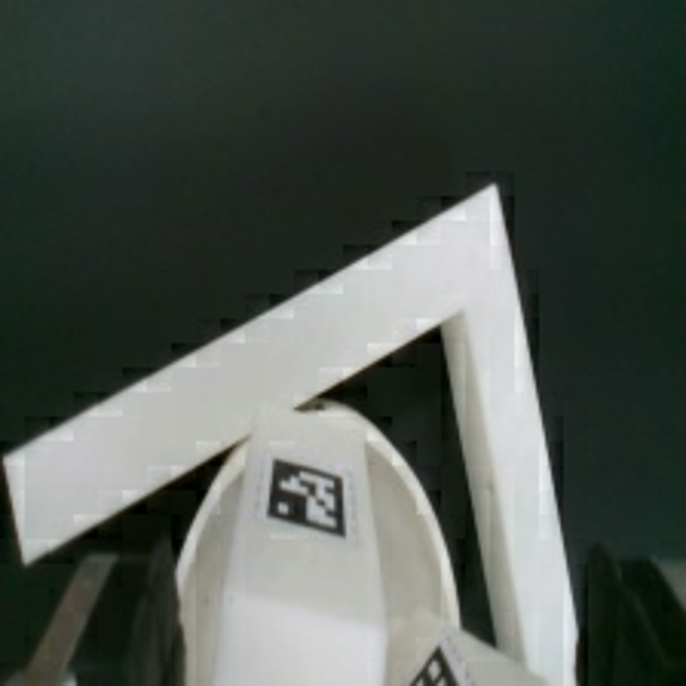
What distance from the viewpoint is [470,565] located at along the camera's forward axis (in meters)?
0.199

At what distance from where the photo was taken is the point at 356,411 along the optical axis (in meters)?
0.193

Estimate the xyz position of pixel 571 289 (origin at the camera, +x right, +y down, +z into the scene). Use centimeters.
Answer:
(9.5, -1.1, 20.6)

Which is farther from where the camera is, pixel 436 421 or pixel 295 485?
pixel 436 421

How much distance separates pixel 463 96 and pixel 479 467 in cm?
8.5

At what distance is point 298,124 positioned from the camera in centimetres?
19.1

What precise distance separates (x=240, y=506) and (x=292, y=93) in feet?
0.355

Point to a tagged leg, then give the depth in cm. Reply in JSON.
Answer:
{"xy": [307, 537], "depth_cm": 11.2}

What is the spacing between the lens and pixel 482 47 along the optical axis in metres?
0.201

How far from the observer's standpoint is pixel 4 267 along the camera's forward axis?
17.7 cm

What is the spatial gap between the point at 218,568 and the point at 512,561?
10.6cm

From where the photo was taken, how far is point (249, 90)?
0.617 feet

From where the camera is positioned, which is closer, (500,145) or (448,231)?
(448,231)

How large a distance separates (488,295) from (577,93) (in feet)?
0.256

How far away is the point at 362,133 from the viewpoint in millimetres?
194

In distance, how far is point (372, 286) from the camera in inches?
6.45

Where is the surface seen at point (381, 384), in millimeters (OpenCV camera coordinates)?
(13, 11, 194)

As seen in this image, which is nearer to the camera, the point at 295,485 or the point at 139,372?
the point at 295,485
